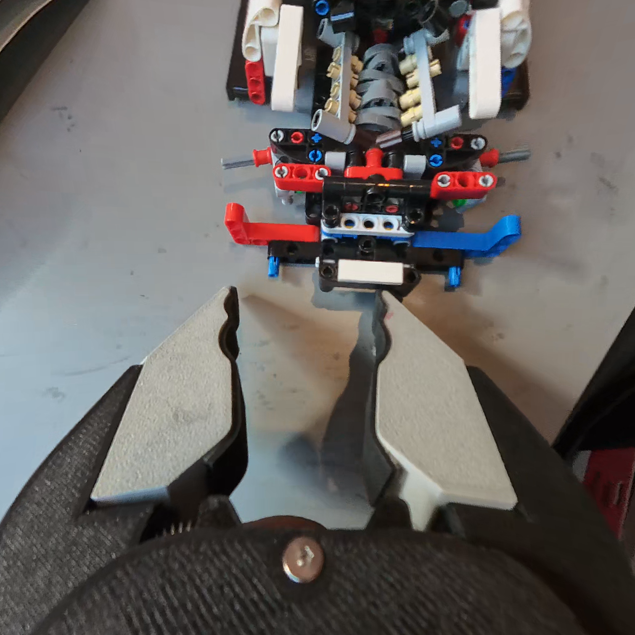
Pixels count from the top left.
Measured from the camera, pixel (174, 290) is 0.156 m away.
Seen from the camera, pixel (306, 242) lies at a depth of 0.150 m.
The depth at pixel (244, 242) is 0.155 m.
Looking at pixel (405, 456) and pixel (148, 319), what sits nearer the lens is pixel (405, 456).
The vector from pixel (174, 290) to pixel (306, 242) has a length of 0.065 m.
The depth at pixel (573, 282) is 0.156 m.
The depth of pixel (276, 293) is 0.156 m.
